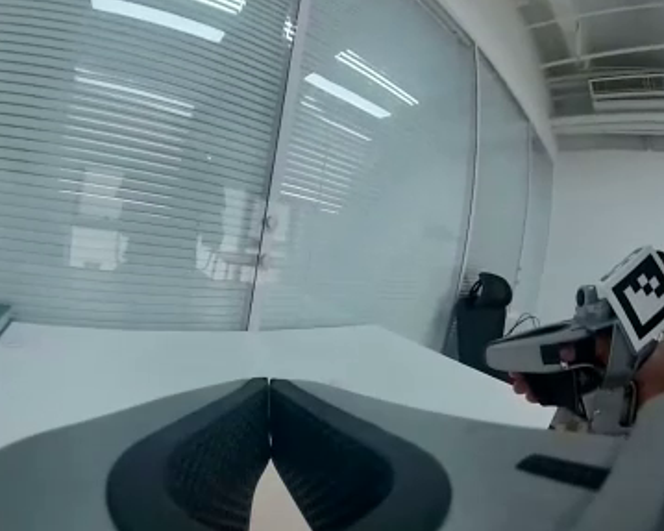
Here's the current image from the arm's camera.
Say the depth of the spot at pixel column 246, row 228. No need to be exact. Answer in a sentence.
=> From the viewpoint of this photo, the spot at pixel column 246, row 228 is 0.66 metres away.
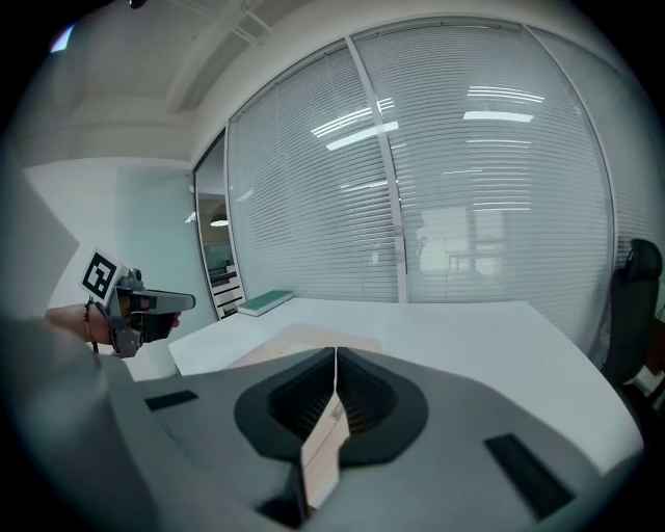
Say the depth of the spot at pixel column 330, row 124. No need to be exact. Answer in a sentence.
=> From the viewpoint of this photo, the spot at pixel column 330, row 124 is 0.58 metres away.
